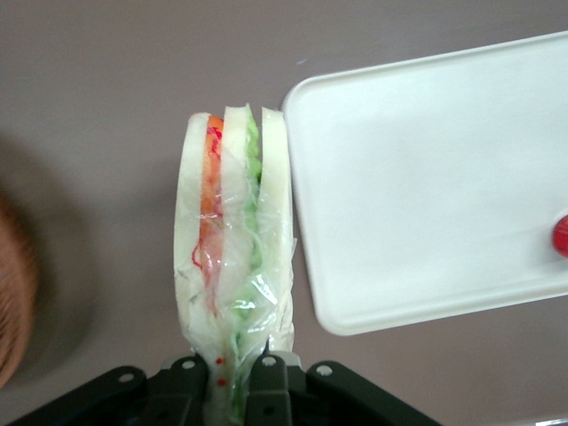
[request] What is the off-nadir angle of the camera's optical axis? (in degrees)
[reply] 12 deg
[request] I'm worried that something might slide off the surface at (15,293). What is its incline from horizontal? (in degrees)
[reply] 8 deg
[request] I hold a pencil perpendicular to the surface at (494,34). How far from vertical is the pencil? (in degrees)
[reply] 0 deg
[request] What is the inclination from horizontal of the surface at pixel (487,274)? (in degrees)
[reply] 1 deg
